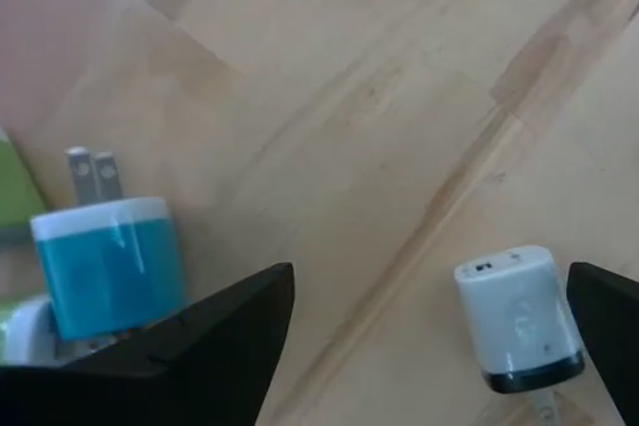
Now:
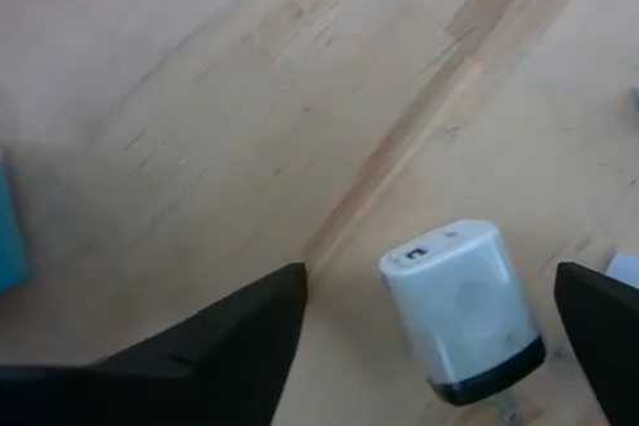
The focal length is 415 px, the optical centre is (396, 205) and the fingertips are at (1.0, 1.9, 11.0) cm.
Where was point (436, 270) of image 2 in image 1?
[498, 281]
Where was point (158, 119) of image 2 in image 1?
[272, 180]
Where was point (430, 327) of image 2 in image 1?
[487, 327]
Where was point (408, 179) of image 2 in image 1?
[464, 217]
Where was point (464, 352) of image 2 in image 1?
[514, 350]
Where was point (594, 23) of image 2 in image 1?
[624, 76]
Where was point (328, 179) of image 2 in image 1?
[400, 217]
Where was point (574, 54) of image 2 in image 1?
[607, 104]
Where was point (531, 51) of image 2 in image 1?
[566, 105]
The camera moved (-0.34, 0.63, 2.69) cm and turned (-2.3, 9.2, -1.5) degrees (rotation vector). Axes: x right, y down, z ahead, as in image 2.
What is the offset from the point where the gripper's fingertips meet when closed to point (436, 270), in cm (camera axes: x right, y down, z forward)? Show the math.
Match in image 1: (498, 281)
Lens distortion: small
Corrected for the turn = (498, 281) rotated by (2.3, -9.2, 1.5) degrees = (427, 264)
Shift in x = 427 - 436 = -9 px, too small to triangulate
Estimated depth ~ 8.9 cm
Right of the camera = (x - centre x) * depth / focal length = (436 - 396) * 8.9 / 415 = 0.9 cm
Down from the camera = (y - centre y) * depth / focal length = (270 - 205) * 8.9 / 415 = 1.4 cm
From the fingertips = (right, down, depth) - fingertips = (0.9, 1.4, 8.9) - (1.0, 1.9, 11.0) = (-0.1, -0.5, -2.1) cm
Would closing now pinch that exact spot? maybe
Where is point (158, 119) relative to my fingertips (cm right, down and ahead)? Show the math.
Match in image 1: (272, 180)
Lens distortion: small
Corrected for the turn = (272, 180) rotated by (2.3, -9.2, 1.5) degrees = (195, 157)
Shift in y = 157 - 119 = 38 px
Pixels from centre = 157 - 205 = -48 px
Depth = (focal length * move down - pixels from centre * move ahead) / shift = (415 * 0.63 - (-48) * 2.69) / 38 = (261.45 - (-129.12)) / 38 = 390.57 / 38 = 10.3 cm
Right of the camera = (x - centre x) * depth / focal length = (158 - 396) * 10.3 / 415 = -5.9 cm
Down from the camera = (y - centre y) * depth / focal length = (119 - 205) * 10.3 / 415 = -2.1 cm
From the fingertips = (right, down, depth) - fingertips = (-5.9, -2.1, 10.3) - (1.0, 1.9, 11.0) = (-6.9, -4.0, -0.7) cm
Would closing now pinch that exact spot? no
